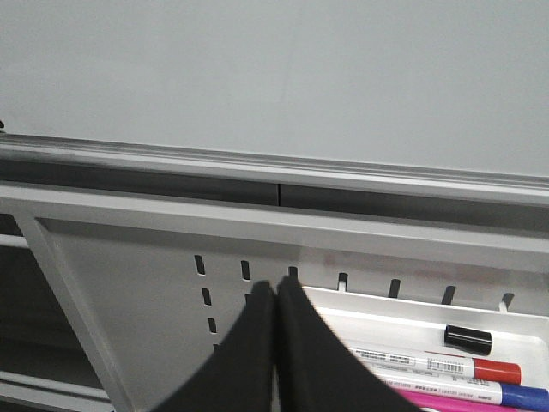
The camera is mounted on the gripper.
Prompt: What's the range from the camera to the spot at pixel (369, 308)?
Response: 34.3 cm or so.

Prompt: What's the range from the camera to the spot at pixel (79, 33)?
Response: 24.3 cm or so.

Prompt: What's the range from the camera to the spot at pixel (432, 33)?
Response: 21.0 cm or so.

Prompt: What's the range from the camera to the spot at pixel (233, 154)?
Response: 27.6 cm or so.

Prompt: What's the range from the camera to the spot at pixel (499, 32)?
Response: 20.4 cm or so.

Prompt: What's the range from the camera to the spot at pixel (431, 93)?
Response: 22.8 cm or so.

